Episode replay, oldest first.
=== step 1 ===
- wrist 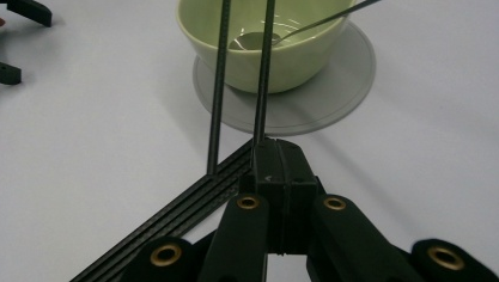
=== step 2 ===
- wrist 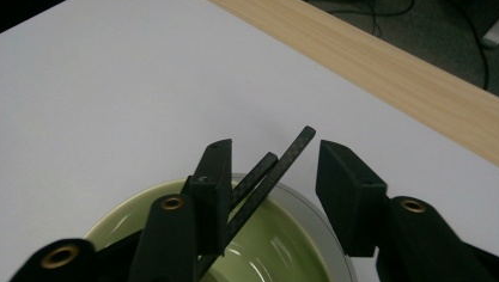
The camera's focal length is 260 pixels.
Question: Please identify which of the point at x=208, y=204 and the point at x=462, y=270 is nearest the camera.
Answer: the point at x=462, y=270

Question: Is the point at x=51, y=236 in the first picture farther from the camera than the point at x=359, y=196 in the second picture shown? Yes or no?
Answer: yes

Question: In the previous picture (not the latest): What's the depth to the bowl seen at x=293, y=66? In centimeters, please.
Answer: 16.2 centimeters

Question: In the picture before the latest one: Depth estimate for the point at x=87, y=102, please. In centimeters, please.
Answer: 24.1 centimeters

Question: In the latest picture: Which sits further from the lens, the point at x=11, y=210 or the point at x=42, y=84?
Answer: the point at x=42, y=84

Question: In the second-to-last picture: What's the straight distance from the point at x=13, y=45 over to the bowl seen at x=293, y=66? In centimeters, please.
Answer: 34.8 centimeters

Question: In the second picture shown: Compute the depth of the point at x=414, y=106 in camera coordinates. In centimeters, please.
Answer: 26.0 centimeters

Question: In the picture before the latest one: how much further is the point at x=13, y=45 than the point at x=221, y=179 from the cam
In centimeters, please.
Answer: 12.8 centimeters

